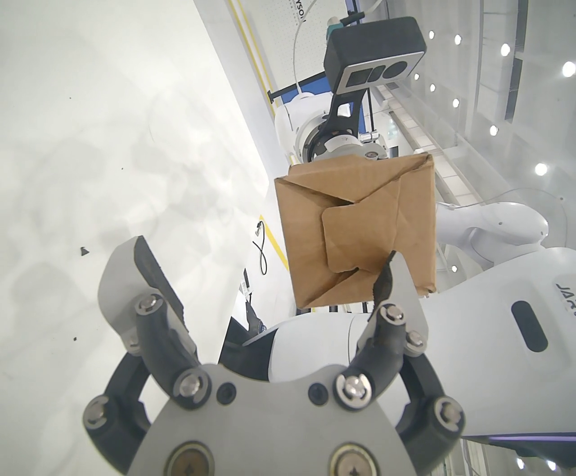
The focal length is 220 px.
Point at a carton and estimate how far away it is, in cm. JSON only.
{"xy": [360, 203], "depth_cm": 11.8}
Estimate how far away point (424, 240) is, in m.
0.117
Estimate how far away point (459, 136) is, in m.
4.807
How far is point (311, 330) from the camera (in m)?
0.486
